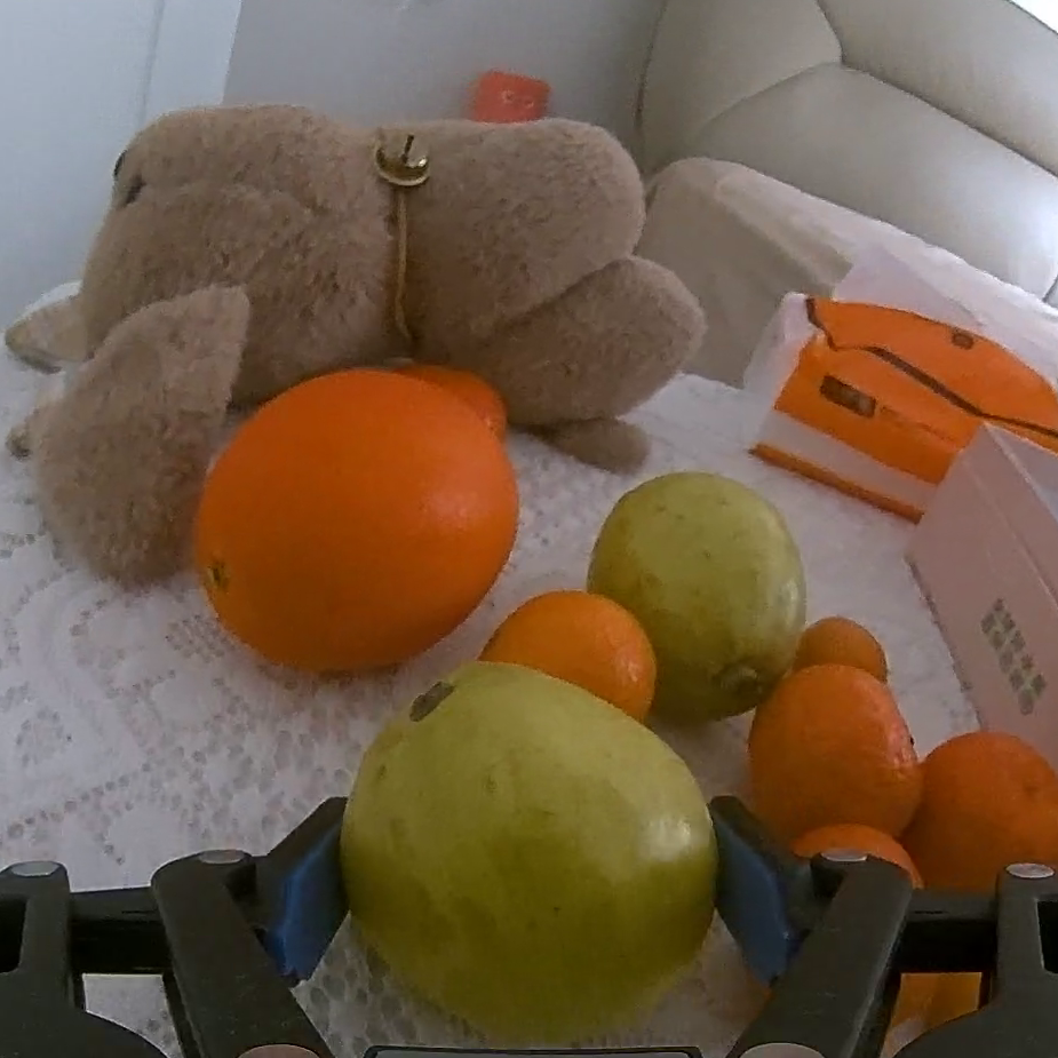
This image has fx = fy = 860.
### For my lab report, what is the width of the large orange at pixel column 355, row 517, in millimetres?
Maybe 78 millimeters.

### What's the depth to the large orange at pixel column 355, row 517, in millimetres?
Around 175 millimeters.

